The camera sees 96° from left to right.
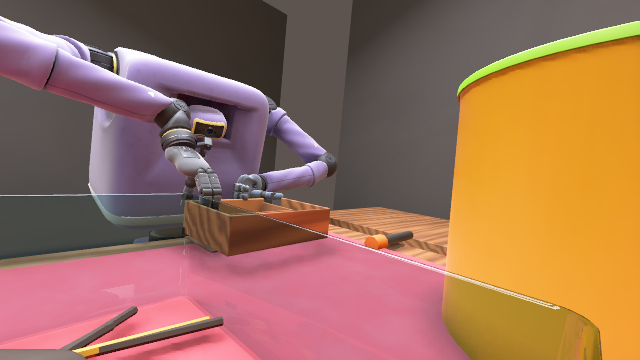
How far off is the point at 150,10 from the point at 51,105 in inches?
31.12

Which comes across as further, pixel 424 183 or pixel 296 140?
pixel 424 183

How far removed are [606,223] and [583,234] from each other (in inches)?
0.56

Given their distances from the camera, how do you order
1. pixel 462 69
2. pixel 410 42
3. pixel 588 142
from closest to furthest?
pixel 588 142 < pixel 462 69 < pixel 410 42

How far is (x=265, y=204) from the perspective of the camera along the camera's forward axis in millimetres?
681

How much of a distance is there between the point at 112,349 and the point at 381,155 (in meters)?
1.693

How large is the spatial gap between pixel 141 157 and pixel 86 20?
144.2 centimetres

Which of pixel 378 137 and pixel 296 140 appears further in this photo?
pixel 378 137

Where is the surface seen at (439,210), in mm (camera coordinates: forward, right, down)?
(1552, 640, 163)

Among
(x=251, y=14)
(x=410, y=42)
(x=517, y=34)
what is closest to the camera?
(x=517, y=34)

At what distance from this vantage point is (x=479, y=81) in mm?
280

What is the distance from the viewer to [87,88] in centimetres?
47.2

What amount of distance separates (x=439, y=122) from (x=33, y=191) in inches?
84.31

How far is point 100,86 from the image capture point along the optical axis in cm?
48.2

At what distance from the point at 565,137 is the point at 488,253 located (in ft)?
0.361

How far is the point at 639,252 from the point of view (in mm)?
176

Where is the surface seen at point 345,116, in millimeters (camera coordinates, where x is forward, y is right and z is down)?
(2000, 176, -438)

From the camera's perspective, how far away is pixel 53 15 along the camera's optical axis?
4.815 feet

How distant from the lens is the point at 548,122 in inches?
8.42

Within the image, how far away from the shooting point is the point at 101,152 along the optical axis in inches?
29.87

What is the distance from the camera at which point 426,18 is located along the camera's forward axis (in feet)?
5.333

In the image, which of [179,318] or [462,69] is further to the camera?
[462,69]

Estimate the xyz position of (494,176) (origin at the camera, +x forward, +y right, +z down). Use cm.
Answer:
(25.3, 15.3, -0.3)
